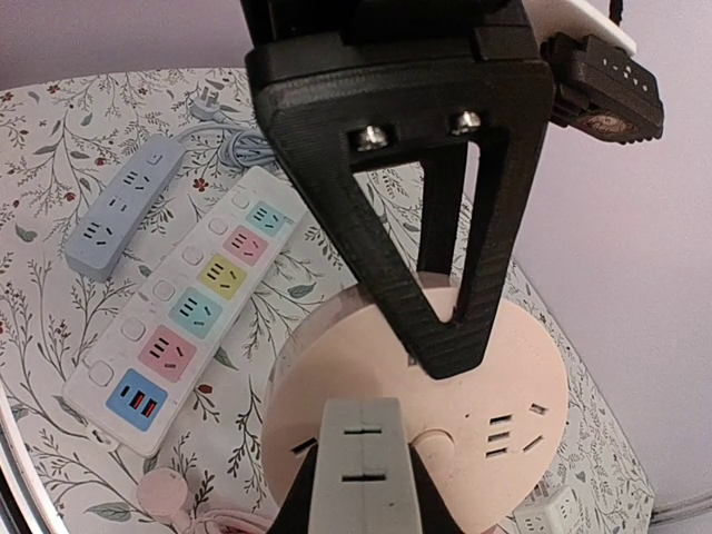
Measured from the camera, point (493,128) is 7.5 centimetres away.
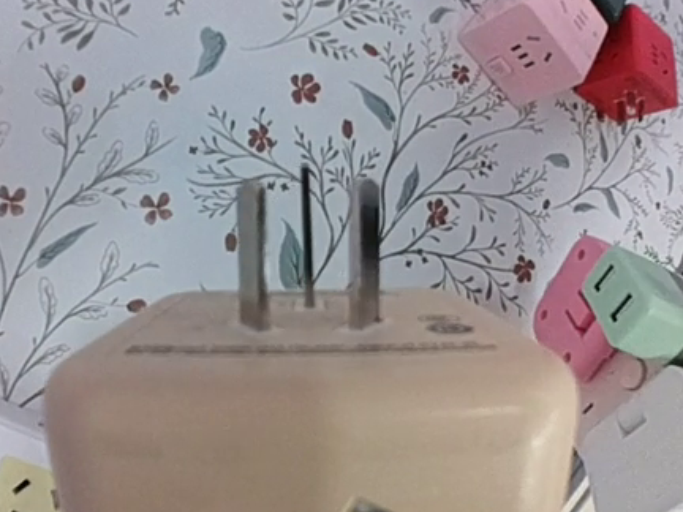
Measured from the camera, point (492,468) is 4.6 centimetres away.
